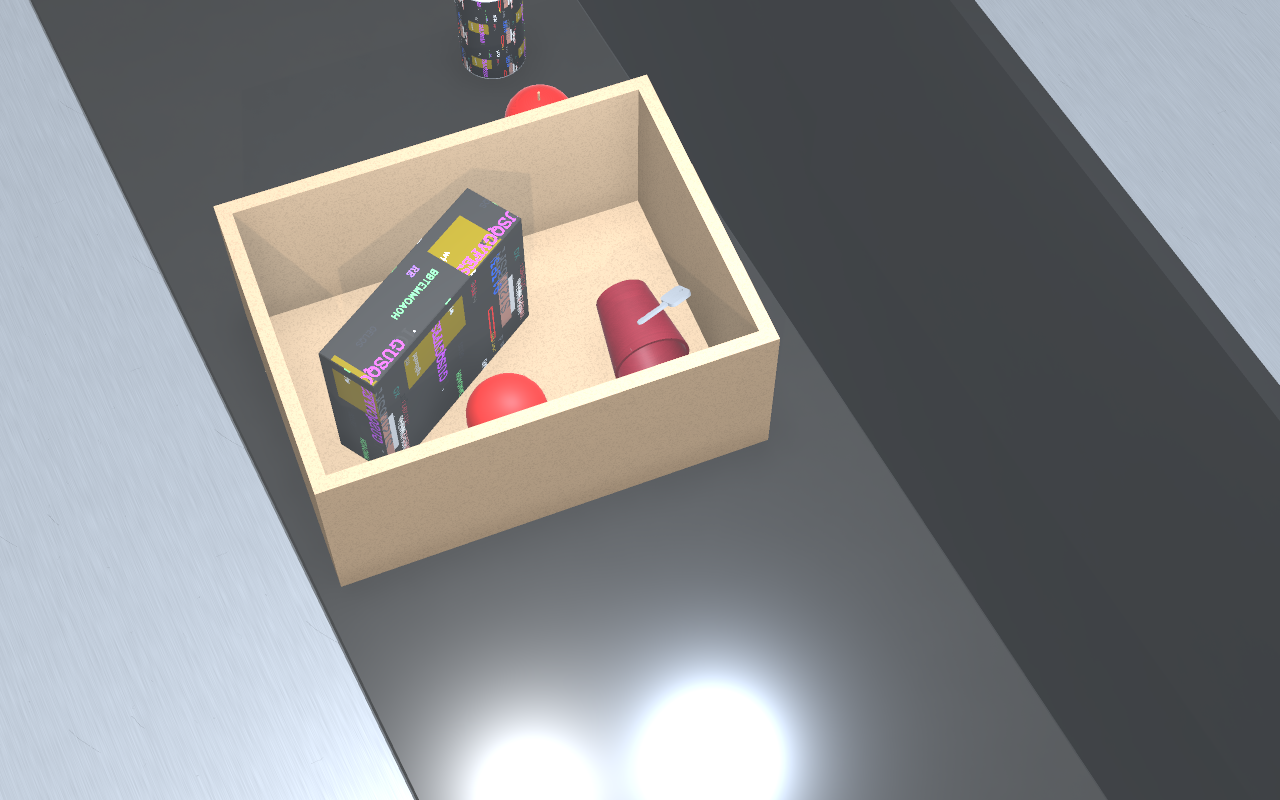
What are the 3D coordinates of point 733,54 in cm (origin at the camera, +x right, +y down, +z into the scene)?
(11.1, -40.9, 239.1)

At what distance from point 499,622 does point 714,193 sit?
107.0 centimetres

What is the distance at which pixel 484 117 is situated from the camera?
2001mm

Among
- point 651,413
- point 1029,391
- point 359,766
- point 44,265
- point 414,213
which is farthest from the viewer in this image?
point 44,265

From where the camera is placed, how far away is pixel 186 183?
6.425ft

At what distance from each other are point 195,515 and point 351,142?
2.287ft

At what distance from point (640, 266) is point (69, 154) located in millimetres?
1188

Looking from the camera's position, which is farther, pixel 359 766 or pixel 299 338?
pixel 359 766

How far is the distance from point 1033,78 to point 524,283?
48.8 cm

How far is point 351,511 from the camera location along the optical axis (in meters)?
1.639

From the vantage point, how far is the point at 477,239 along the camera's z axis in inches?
68.26

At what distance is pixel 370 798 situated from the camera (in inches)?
90.97

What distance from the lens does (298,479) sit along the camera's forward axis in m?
1.794

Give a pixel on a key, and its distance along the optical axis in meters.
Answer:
[668,300], 1.800 meters

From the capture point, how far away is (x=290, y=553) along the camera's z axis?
246.8 cm

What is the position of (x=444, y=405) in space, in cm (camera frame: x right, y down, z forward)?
(-17.5, 0.5, 181.2)

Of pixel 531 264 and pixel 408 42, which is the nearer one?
pixel 531 264

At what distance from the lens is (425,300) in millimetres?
1702
